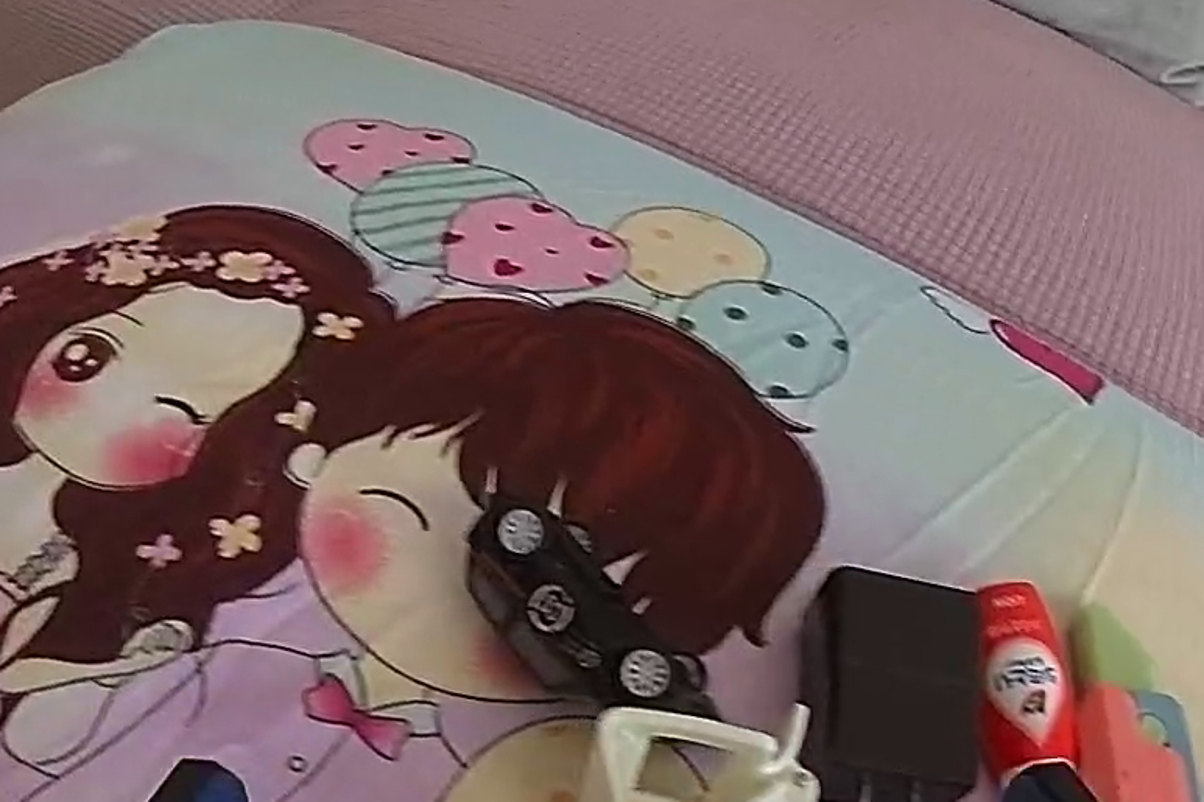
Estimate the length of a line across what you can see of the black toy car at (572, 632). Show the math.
Actual size ≈ 2.7 cm
Endpoints: (532, 670), (621, 589)
Size in pixels = √((621 - 532)² + (670 - 589)²) = 120 px
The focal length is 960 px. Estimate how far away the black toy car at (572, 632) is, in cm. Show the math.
Distance = focal length · actual size / size in pixels = 960 · 2.7 / 120 = 21.6 cm
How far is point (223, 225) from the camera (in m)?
0.304
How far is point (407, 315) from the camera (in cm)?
28.9
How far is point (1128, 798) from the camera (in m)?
0.207
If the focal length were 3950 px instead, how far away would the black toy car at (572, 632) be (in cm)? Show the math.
Distance = focal length · actual size / size in pixels = 3950 · 2.7 / 120 = 88.9 cm
